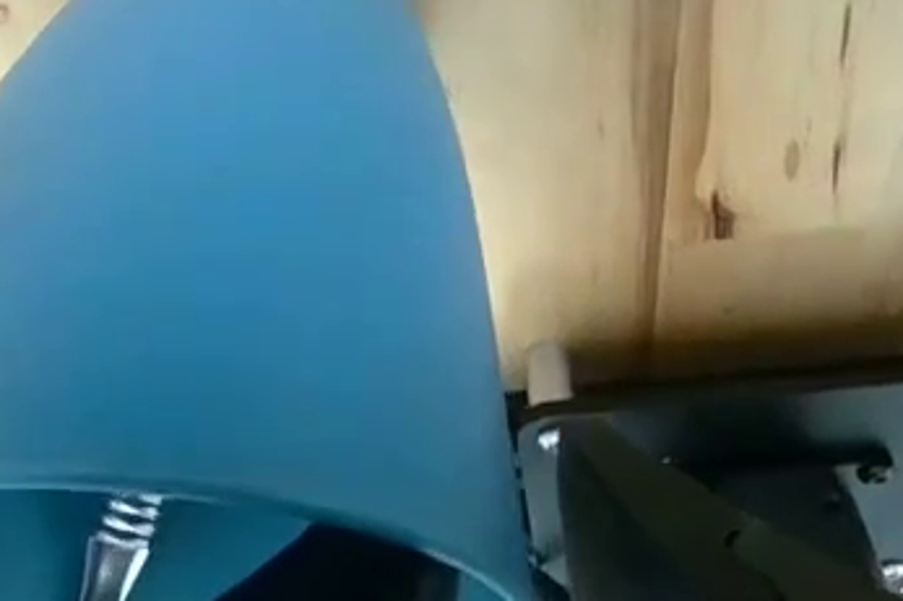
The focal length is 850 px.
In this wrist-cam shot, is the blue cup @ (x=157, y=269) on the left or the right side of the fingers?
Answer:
Going by the photo, left.
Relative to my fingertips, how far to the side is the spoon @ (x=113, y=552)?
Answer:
Roughly 2.2 in to the left for the spoon @ (x=113, y=552).
